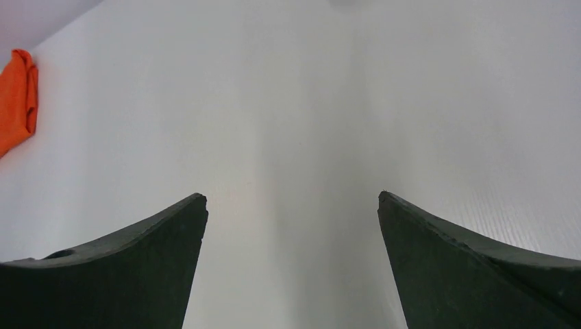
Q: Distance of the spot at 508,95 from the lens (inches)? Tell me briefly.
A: The spot at 508,95 is at a depth of 9.8 in.
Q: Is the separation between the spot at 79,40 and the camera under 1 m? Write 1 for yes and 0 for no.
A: 1
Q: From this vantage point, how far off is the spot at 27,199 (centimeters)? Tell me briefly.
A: Looking through the camera, the spot at 27,199 is about 53.1 cm away.
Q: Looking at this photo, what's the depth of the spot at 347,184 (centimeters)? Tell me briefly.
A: The z-distance from the camera to the spot at 347,184 is 29.1 cm.
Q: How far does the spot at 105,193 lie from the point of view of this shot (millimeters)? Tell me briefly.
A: Relative to the camera, the spot at 105,193 sits at a depth of 442 mm.
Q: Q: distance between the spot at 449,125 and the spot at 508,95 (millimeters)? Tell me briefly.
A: The distance separating the spot at 449,125 and the spot at 508,95 is roughly 51 mm.
